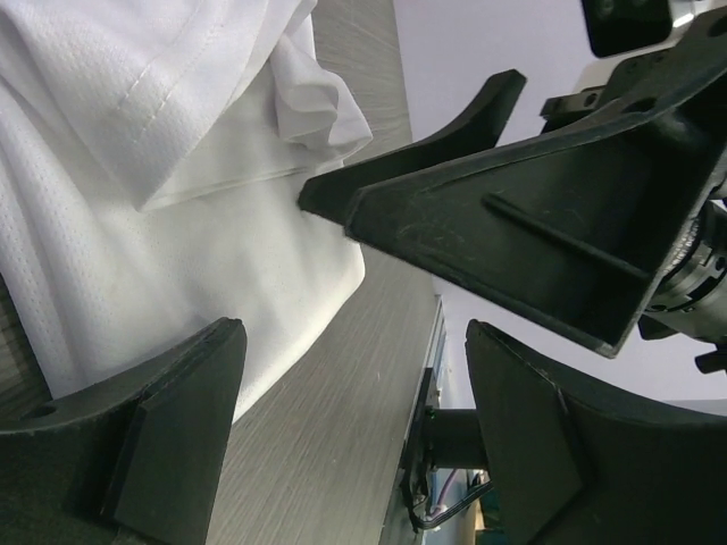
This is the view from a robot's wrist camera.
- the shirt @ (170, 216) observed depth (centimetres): 13
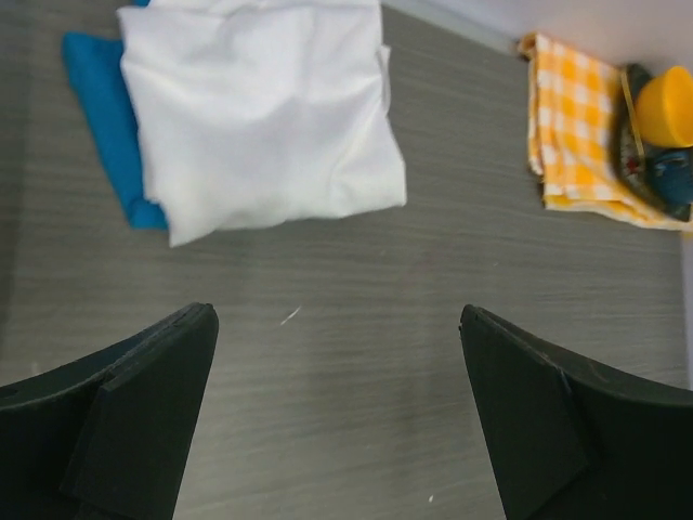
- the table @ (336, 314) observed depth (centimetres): 39
